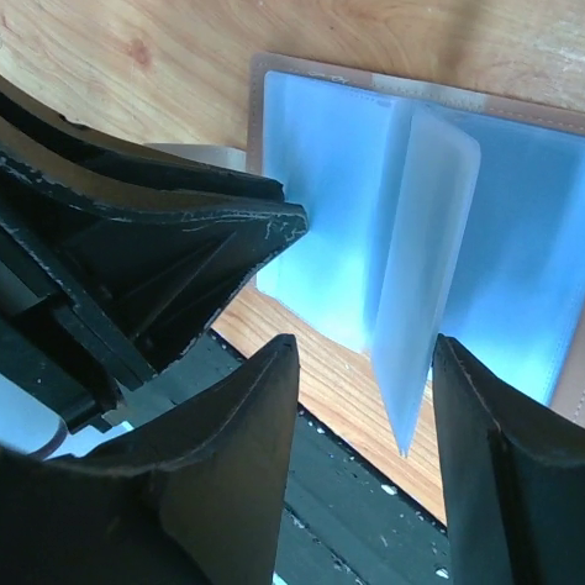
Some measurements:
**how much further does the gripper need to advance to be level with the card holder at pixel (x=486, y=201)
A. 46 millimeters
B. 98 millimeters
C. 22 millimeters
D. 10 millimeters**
A

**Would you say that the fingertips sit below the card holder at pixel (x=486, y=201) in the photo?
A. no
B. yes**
B

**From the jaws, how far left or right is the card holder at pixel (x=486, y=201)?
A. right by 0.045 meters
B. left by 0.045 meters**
A

